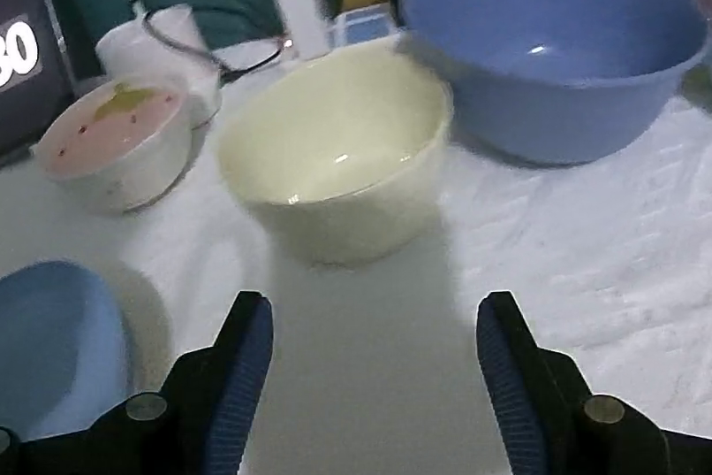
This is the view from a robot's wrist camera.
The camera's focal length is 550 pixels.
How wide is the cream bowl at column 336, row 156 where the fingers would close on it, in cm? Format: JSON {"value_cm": 10.9}
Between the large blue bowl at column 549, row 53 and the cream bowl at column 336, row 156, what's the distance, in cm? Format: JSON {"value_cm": 15.2}
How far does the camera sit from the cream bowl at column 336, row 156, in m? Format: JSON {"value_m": 0.326}
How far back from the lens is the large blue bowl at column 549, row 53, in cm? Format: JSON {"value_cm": 33.7}
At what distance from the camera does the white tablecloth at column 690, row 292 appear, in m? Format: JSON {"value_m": 0.213}
